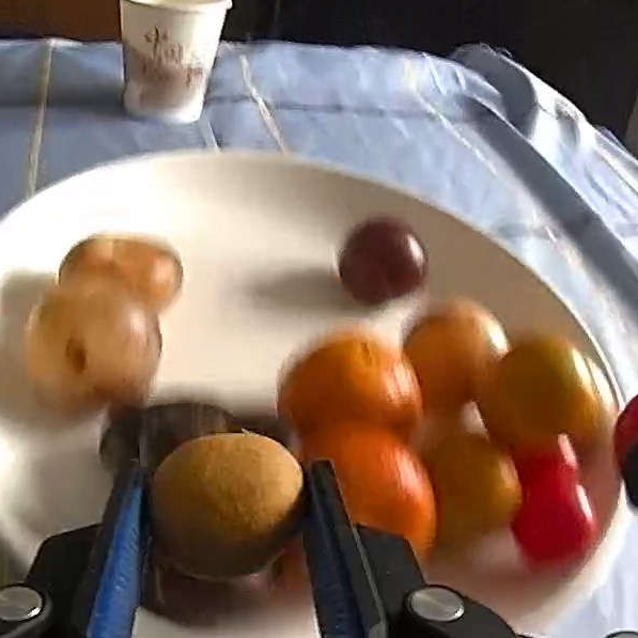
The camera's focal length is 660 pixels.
### If I nudge the dark fruit at pixel x=384, y=264 away from the paper cup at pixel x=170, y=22, which way does it travel in the photo, left or right?
right

### Using the usual image convention with the origin at the top-left corner, which has a greater row index: the dark fruit at pixel x=384, y=264 or the paper cup?
the dark fruit

### Viewing this photo on a small screen that starts at the top and scrolls down, which of the dark fruit at pixel x=384, y=264 or the paper cup comes into view last?
the dark fruit

### If the paper cup were shoved to the left across the picture, would it head toward the middle or the edge?
the edge

